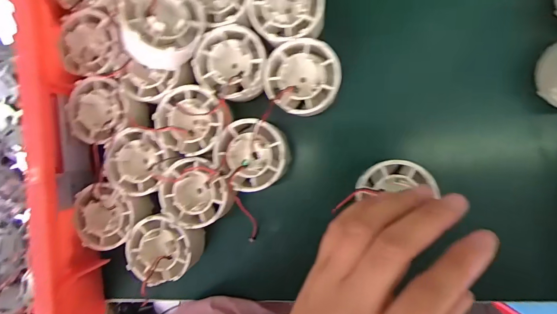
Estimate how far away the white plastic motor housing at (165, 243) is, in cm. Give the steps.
Opposite edges: (125, 249), (204, 249)
Physical size ≈ 6.4 cm
Size in pixels = 204 − 125 = 79 px
Focal length ≈ 340 px
Distance from the camera = focal length × physical size ÷ size in pixels = 340 × 6.4 ÷ 79 = 27.5 cm
